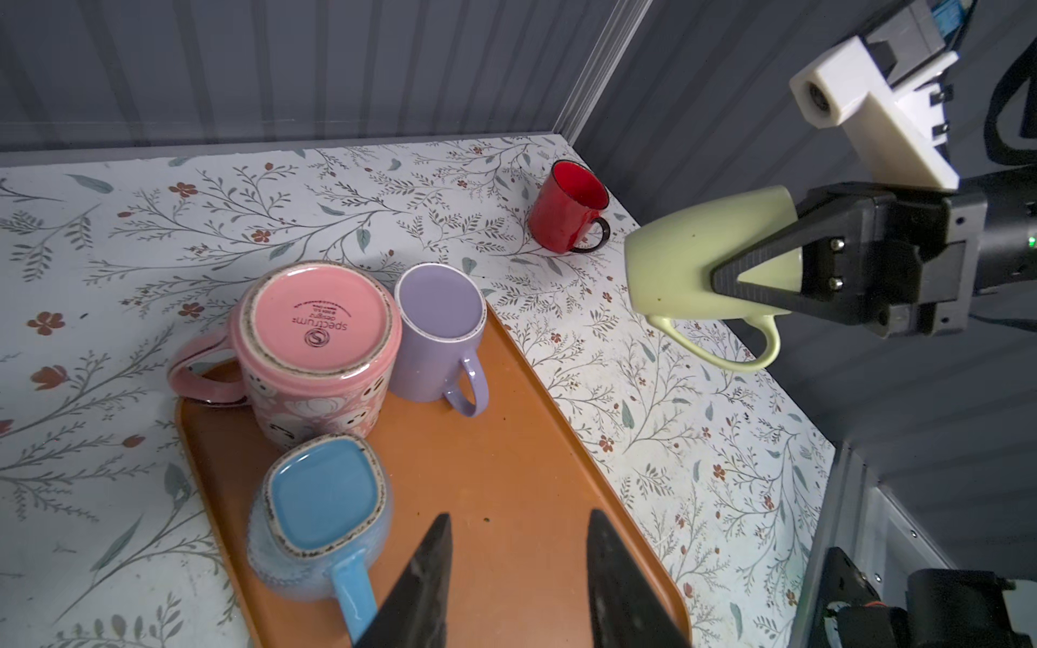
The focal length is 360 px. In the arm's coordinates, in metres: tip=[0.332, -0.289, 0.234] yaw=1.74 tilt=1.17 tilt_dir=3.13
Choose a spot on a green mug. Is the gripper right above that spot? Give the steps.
Green mug: at (667, 263)
Going straight down, the gripper lands at: (392, 596)
Gap right in the picture ≈ 0.123 m
Gap up in the picture ≈ 0.168 m
Picture right, in the arm's axes = (cos(yaw), sin(yaw)) = (cos(1.74), sin(1.74)) = (-0.168, 0.986)
Picture up, in the arm's axes = (-sin(yaw), cos(yaw)) = (-0.986, -0.168)
Move = gap right × picture right + gap up × picture up = 0.123 × (-0.168, 0.986) + 0.168 × (-0.986, -0.168) = (-0.186, 0.093) m
Goal = tip + move = (0.332, -0.289) + (-0.186, 0.093) = (0.146, -0.196) m
Length of the move = √((-0.186)² + 0.093²) = 0.208 m
Lined up (within 0.02 m)? 0.208 ≥ 0.02, so no
